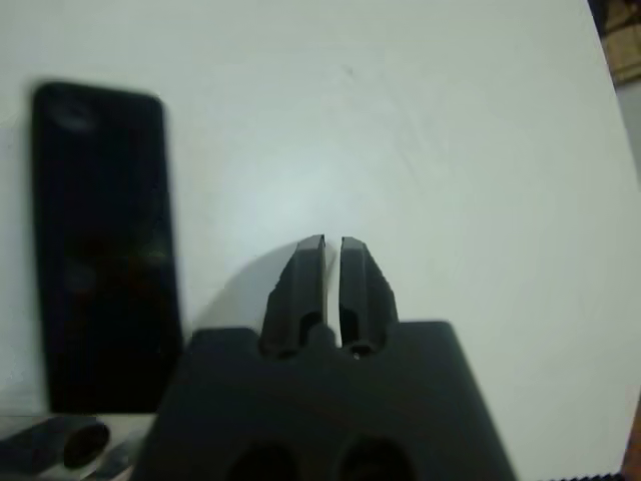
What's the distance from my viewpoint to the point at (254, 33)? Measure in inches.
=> The camera is 4.1in from the point at (254, 33).
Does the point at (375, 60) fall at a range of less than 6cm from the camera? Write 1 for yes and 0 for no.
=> 0
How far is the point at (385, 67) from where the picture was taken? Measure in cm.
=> Approximately 14.0cm.
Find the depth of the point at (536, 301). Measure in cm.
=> Approximately 21.8cm.
